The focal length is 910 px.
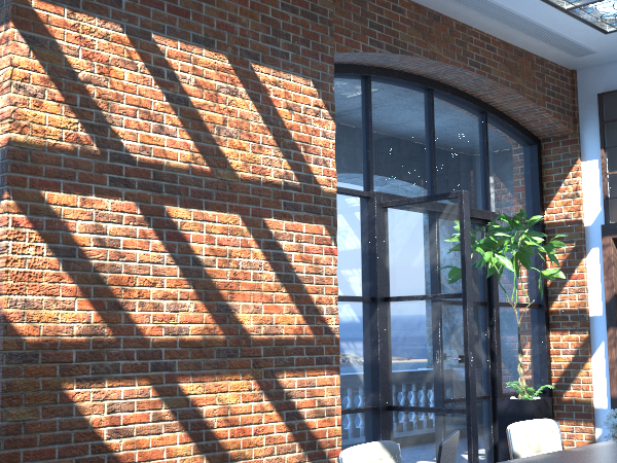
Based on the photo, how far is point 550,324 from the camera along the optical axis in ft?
29.4

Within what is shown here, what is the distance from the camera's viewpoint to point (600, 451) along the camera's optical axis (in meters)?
4.57

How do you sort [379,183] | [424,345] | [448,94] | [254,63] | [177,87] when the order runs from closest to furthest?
[177,87]
[254,63]
[424,345]
[379,183]
[448,94]

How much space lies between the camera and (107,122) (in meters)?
4.86

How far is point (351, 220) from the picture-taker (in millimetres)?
7019

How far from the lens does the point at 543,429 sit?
5095 millimetres

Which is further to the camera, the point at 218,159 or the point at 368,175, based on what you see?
the point at 368,175

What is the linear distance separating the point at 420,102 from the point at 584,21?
152 centimetres

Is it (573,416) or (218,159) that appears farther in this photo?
(573,416)

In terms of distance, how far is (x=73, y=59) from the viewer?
4739 mm

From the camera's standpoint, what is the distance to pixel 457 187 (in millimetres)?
8142

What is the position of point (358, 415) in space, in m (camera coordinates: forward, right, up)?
(6.87, 0.38, -1.38)

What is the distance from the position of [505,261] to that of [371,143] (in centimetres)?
146

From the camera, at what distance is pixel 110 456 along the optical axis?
4.68 metres

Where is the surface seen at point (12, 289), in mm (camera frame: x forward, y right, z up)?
(4364, -1420, -279)

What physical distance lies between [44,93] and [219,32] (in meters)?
1.32

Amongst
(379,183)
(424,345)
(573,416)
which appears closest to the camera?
(424,345)

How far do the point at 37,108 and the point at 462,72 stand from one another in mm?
4168

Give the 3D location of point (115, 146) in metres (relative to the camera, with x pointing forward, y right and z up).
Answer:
(4.88, -1.04, 0.46)

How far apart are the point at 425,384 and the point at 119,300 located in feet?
9.36

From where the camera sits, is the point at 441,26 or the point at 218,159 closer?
the point at 218,159

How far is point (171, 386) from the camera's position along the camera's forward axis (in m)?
5.01

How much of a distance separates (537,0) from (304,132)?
95.9 inches
